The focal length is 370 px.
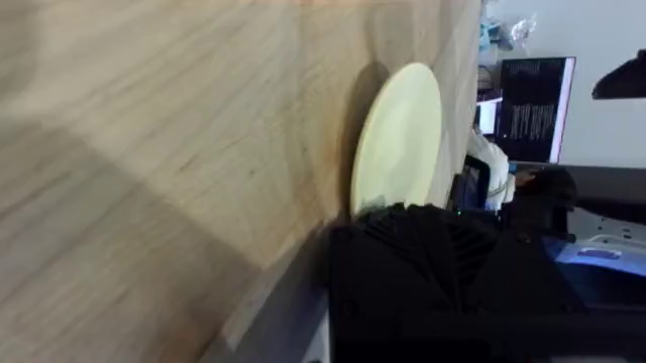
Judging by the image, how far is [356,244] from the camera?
0.509ft

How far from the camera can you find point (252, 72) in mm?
109

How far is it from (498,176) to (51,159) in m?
1.562

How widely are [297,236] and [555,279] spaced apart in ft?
0.325

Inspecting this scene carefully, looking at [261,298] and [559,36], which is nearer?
[261,298]

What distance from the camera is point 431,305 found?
0.424ft

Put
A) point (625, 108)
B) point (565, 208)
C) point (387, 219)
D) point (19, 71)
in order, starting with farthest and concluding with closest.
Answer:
1. point (625, 108)
2. point (565, 208)
3. point (387, 219)
4. point (19, 71)

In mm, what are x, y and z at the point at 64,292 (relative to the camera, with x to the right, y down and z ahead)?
(-46, 19, 66)

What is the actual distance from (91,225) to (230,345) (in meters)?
0.061

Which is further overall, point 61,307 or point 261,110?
point 261,110

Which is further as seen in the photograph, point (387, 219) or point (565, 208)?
point (565, 208)

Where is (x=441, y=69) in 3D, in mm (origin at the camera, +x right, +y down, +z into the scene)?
(136, -130, 411)

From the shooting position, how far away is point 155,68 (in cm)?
7.9

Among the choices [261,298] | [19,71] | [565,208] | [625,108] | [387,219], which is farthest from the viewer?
[625,108]

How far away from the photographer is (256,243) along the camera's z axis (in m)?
0.119

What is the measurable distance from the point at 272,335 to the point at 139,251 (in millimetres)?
70

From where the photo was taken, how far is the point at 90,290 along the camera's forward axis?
0.070 metres

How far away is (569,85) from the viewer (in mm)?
2015

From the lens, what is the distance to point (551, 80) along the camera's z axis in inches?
80.04

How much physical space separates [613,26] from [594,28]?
84 millimetres

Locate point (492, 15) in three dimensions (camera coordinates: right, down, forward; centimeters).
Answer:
(100.8, -99.6, 215.6)

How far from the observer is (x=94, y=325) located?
0.072 metres

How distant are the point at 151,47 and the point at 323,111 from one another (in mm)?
84
